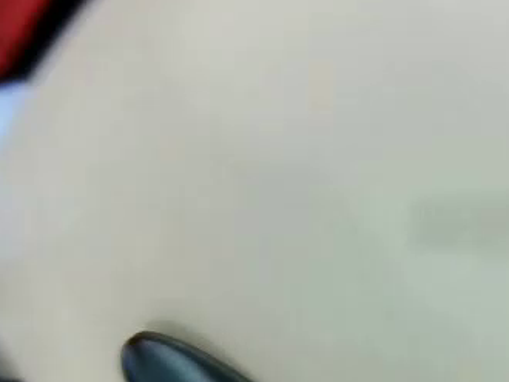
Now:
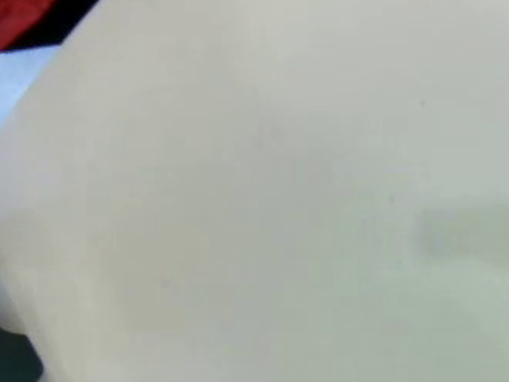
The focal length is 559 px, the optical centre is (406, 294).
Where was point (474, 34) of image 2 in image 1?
[426, 55]
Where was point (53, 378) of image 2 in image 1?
out of view
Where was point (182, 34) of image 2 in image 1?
[138, 76]
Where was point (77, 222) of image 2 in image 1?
[56, 268]
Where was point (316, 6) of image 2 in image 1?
[266, 39]
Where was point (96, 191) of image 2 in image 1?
[71, 237]
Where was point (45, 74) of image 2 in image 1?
[12, 123]
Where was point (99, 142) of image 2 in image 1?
[69, 189]
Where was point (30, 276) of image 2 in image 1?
[16, 322]
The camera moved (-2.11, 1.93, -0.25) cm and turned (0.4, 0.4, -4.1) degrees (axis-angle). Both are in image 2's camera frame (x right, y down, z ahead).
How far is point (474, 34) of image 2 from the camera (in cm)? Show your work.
Match in image 1: (426, 55)
Lens distortion: too large to triangulate
Depth by eye ≈ 30.0 cm
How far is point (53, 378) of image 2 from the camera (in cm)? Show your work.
Match in image 1: out of view, so can't triangulate
Depth by eye ≈ 43.7 cm
